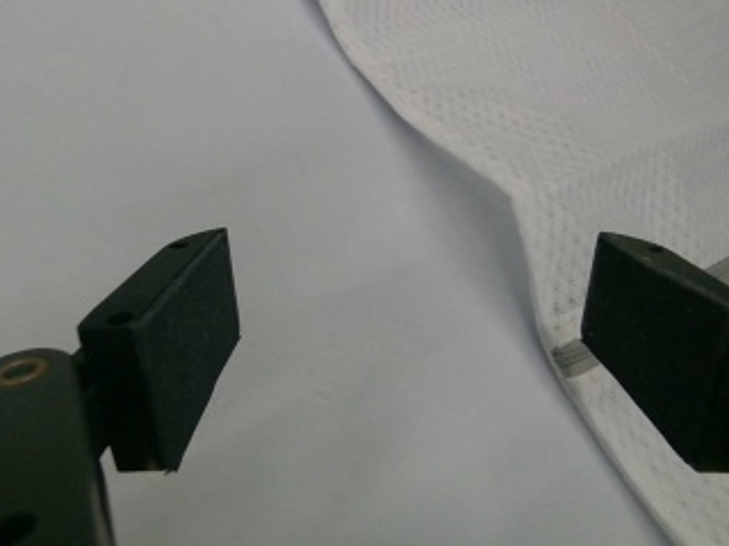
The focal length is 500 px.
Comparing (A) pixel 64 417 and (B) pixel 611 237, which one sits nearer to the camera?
(A) pixel 64 417

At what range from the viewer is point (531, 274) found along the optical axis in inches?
7.63

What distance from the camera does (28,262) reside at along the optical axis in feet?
0.544

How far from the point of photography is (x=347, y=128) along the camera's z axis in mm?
224

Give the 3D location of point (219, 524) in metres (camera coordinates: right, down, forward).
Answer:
(-0.041, 0.072, 0.142)

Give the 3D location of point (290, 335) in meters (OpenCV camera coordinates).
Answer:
(-0.026, 0.022, 0.173)

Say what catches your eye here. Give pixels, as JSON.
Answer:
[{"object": "mesh bag", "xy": [636, 126]}]

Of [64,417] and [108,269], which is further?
[108,269]

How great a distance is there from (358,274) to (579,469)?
0.105 meters

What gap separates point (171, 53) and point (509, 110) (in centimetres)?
16.1

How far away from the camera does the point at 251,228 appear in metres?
0.189

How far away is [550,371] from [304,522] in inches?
4.07

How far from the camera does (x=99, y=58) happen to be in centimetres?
21.3

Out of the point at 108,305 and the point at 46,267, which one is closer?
the point at 108,305

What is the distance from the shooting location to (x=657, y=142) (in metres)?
0.253

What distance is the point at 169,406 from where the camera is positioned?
0.079 meters

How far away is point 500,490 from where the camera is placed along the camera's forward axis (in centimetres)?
16.2

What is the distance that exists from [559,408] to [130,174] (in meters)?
0.183
